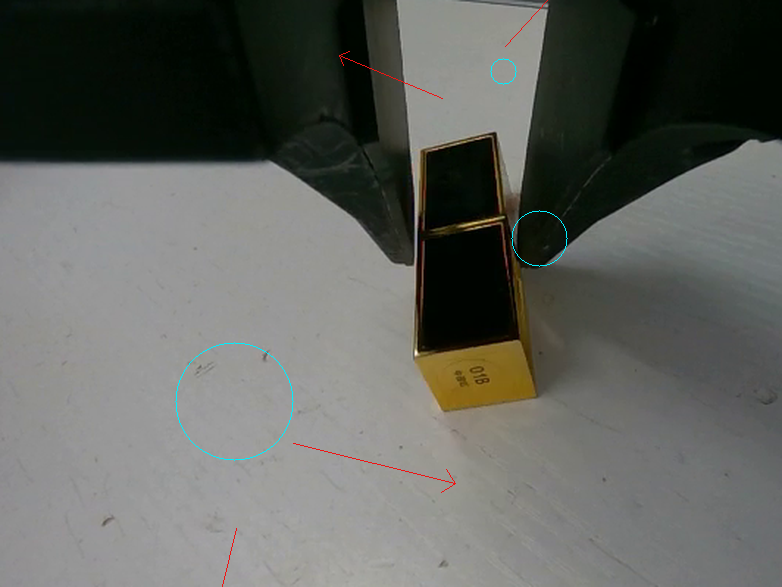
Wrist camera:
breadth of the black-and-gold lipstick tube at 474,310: 0.024 m
